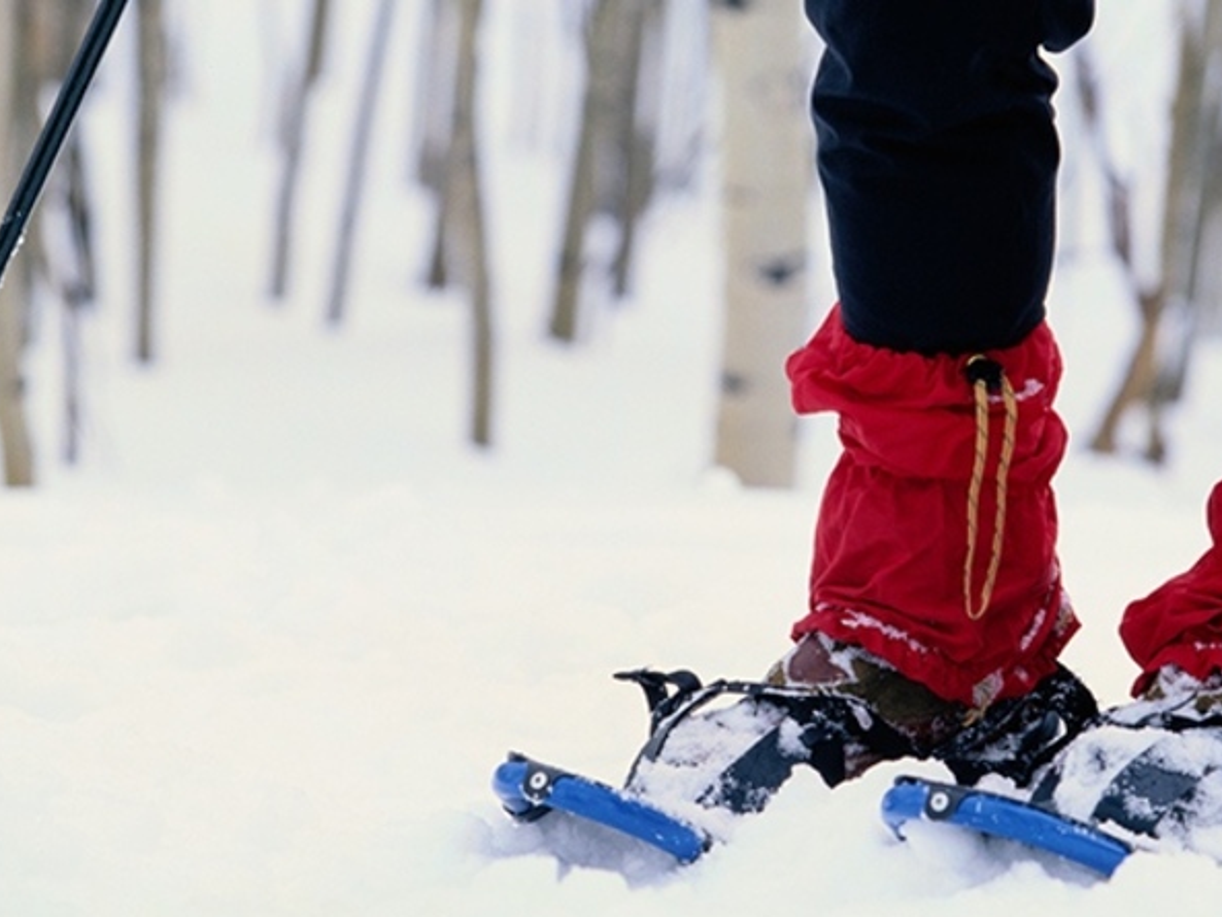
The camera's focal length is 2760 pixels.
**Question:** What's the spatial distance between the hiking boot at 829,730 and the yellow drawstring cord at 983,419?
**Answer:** Approx. 0.22 m

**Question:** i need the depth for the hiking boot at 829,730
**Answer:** Approx. 1.77 m

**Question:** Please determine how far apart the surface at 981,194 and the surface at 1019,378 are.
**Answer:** Approx. 0.13 m

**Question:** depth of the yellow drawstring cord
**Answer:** Approx. 1.79 m

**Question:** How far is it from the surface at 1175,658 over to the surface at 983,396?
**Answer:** Approx. 0.21 m

